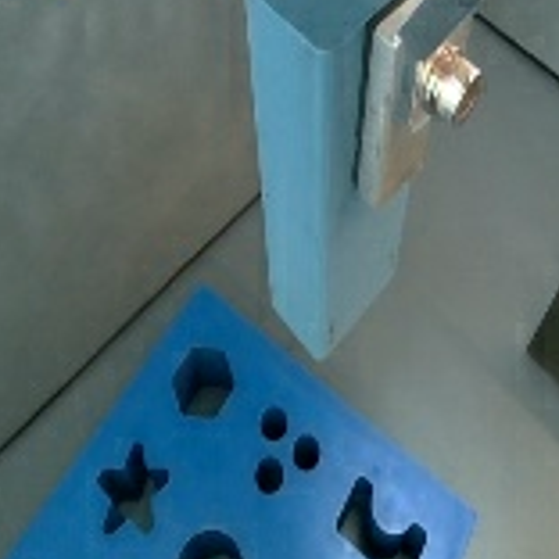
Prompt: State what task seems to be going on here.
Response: It looks like a shape-fitting task, putting pieces into matching holes.

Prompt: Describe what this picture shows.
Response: A blue board with variously shaped holes lies on a grey surface, near a tall light blue post-like piece with a metal plate and bolt against its side.

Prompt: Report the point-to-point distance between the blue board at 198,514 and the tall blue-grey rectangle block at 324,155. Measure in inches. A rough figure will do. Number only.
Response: 10

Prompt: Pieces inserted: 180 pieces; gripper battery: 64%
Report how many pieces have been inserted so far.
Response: 180 pieces have been inserted so far.

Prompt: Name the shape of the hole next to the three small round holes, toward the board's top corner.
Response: A hexagon

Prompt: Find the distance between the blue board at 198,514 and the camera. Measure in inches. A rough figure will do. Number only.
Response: 14

